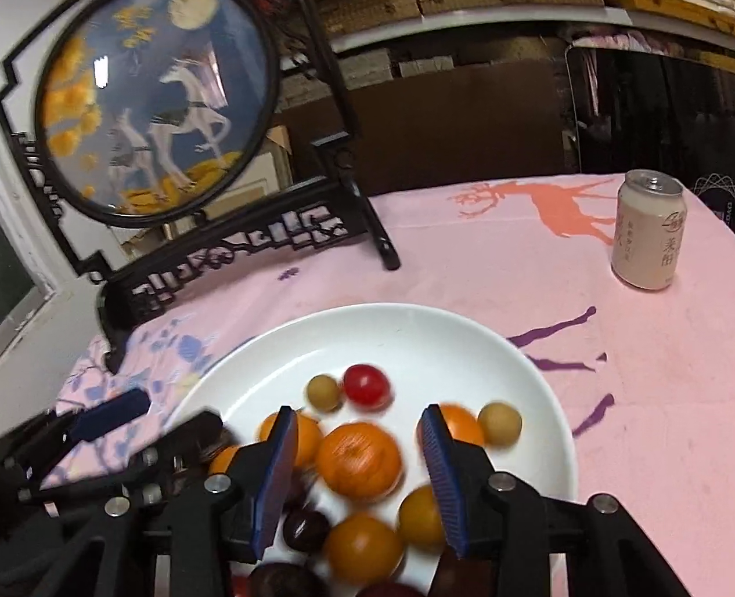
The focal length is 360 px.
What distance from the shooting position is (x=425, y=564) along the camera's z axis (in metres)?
0.138

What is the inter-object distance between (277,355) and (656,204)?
31.4 cm

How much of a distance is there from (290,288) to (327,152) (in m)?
0.153

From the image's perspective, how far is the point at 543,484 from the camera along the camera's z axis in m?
0.140

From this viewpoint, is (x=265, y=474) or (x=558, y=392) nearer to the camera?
(x=265, y=474)

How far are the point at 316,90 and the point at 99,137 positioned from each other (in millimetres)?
843

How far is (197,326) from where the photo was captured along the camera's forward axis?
375 millimetres

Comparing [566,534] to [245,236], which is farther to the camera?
[245,236]

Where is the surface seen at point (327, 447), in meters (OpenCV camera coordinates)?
(-0.020, 0.076, 0.172)

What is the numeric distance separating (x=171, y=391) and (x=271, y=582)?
0.782 ft

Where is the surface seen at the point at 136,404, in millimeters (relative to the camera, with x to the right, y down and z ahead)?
(-141, 62, 177)

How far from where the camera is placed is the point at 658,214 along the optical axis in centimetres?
19.6

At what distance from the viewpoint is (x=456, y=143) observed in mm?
928

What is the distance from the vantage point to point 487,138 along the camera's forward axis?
89.0 cm

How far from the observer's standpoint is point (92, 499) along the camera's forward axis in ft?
0.258

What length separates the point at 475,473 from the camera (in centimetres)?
8.0

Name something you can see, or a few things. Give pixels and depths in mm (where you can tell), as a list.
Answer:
- pale green fruit [323, 393]: 222 mm
- pink cloth [685, 410]
- white plate [425, 331]: 240 mm
- upright can [648, 231]: 208 mm
- red tomato [365, 384]: 211 mm
